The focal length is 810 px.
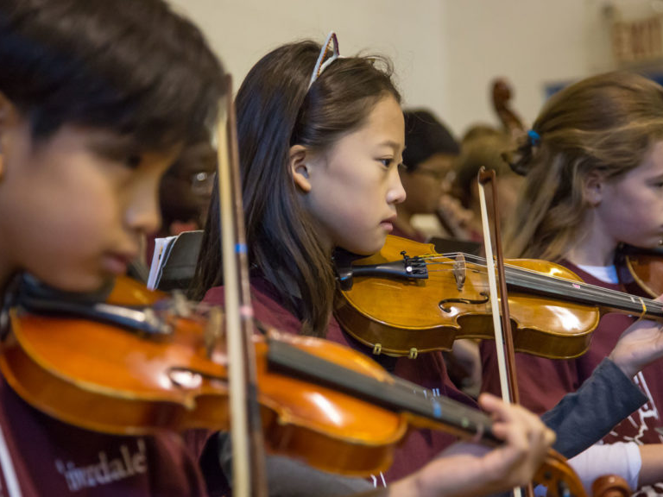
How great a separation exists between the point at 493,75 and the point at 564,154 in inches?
157

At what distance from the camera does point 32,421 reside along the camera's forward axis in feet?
2.49

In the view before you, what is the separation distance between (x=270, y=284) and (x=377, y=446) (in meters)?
0.47

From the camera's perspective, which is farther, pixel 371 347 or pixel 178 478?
pixel 371 347

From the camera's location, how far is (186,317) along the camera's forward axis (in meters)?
0.80

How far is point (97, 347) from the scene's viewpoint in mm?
738

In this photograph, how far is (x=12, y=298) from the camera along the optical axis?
772mm

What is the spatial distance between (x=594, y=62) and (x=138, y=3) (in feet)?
16.2

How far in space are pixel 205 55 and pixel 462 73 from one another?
200 inches

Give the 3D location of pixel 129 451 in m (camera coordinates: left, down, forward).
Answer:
(0.20, 0.20, 0.82)

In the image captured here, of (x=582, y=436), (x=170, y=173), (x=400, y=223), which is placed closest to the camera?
(x=582, y=436)

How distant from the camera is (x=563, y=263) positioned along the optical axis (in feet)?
5.40

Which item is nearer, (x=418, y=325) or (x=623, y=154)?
(x=418, y=325)

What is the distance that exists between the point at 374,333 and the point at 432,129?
1.82 meters

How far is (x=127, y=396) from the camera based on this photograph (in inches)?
27.4

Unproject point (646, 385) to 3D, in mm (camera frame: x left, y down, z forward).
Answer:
(-603, 262, 1532)

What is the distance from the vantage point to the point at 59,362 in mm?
704

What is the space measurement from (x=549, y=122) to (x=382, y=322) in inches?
31.4

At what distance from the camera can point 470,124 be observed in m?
5.57

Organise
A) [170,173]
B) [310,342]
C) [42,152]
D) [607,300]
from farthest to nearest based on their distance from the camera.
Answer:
[170,173] → [607,300] → [310,342] → [42,152]

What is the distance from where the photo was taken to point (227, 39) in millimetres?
3571

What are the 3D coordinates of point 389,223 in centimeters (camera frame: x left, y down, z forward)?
(-9, -4, 126)
